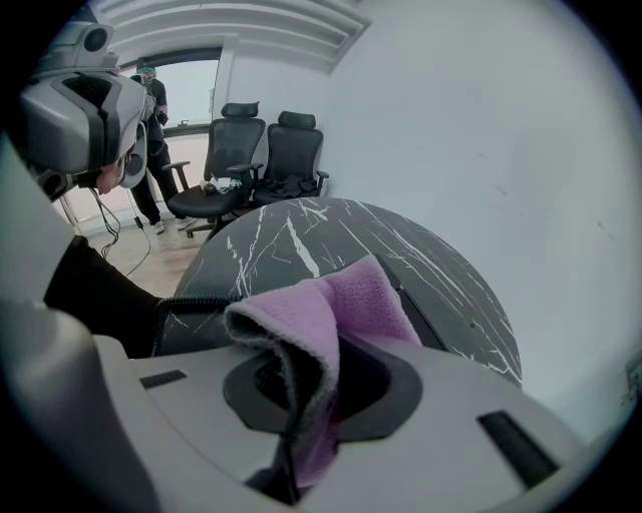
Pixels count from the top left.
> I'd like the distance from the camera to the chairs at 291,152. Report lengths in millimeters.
1207mm
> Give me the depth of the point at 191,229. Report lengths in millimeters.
1061mm
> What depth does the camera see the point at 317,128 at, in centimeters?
126.4cm
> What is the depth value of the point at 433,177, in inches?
21.0in
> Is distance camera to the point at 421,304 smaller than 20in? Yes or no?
Yes
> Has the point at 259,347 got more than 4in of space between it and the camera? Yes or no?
No
